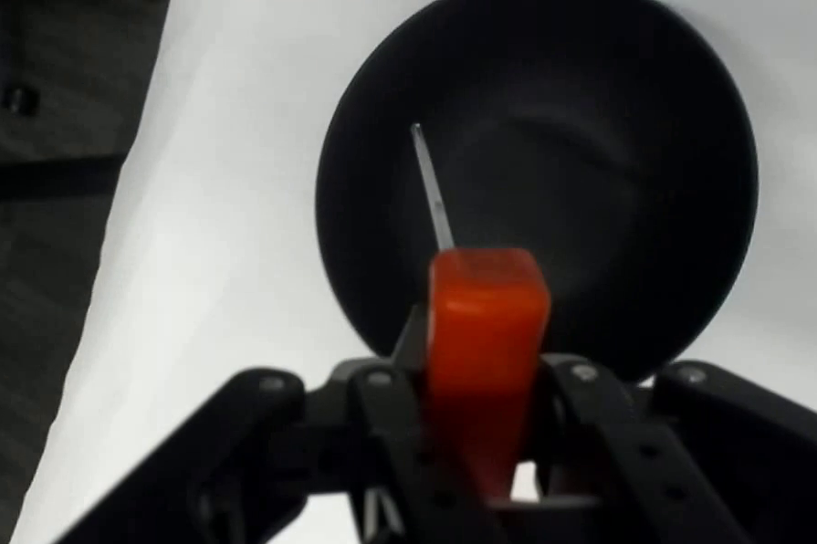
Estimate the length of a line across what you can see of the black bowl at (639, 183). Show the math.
True size ≈ 17.9 cm
Opposite edges: (320, 156), (756, 202)
Apparent size = √((756 - 320)² + (202 - 156)²) = 438 px
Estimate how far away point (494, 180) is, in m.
0.336
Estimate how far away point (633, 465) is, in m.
0.093
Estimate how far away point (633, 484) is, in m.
0.089
